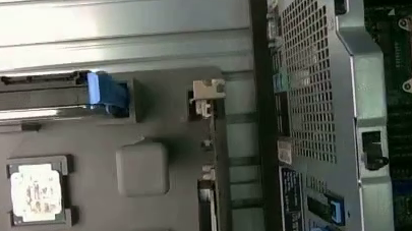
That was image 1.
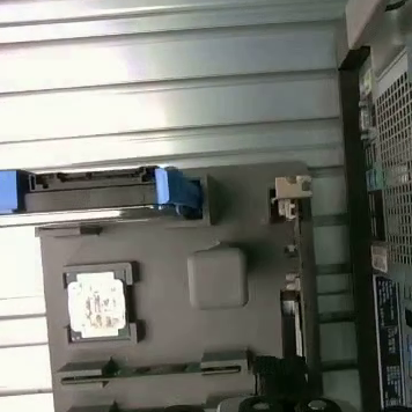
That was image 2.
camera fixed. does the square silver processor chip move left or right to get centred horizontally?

right

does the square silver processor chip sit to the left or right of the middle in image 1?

left

